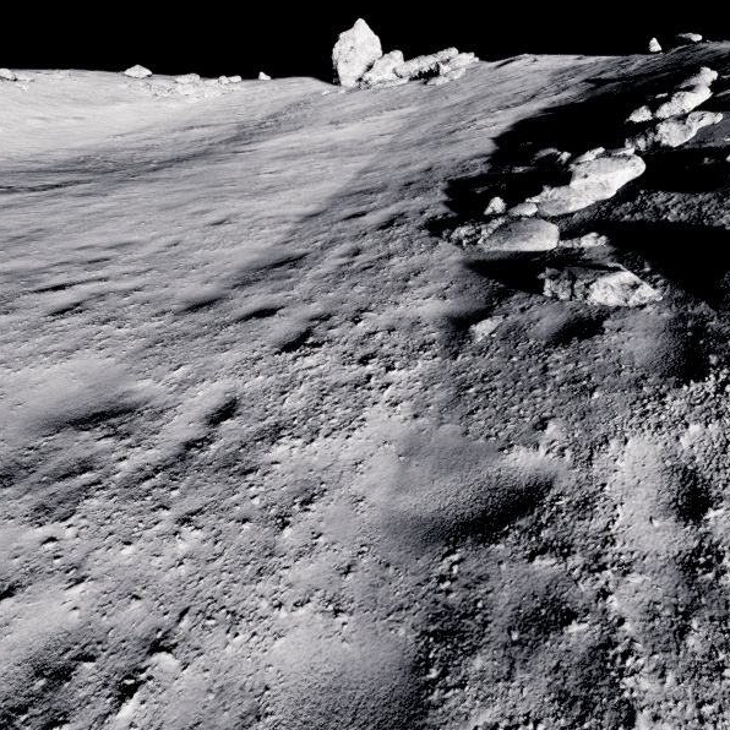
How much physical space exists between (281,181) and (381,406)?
10.1 m

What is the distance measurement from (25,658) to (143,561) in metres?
0.78

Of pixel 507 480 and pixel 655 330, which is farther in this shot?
pixel 655 330

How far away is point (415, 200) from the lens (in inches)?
352

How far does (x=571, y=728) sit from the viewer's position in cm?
207

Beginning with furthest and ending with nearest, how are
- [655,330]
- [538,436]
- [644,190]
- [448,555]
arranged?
[644,190], [655,330], [538,436], [448,555]

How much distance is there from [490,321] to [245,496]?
136 inches

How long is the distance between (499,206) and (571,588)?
654cm

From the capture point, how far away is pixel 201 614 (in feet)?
8.69

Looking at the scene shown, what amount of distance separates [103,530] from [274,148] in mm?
16096

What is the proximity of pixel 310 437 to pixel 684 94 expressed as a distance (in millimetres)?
10259

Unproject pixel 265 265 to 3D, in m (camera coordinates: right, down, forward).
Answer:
(-1.86, -1.86, 7.30)

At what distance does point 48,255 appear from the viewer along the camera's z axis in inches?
322

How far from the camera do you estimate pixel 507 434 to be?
3.56 metres

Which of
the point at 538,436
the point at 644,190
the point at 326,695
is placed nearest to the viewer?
the point at 326,695

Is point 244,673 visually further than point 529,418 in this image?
No

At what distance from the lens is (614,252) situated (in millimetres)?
5443

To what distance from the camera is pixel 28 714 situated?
2.24 metres

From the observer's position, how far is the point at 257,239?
8.35 m

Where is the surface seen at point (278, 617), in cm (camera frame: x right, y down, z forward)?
(-58, 170, 262)

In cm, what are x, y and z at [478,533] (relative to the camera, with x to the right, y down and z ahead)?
(87, 129, 301)

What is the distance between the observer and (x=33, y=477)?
3.61 metres

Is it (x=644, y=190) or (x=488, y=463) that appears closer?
(x=488, y=463)
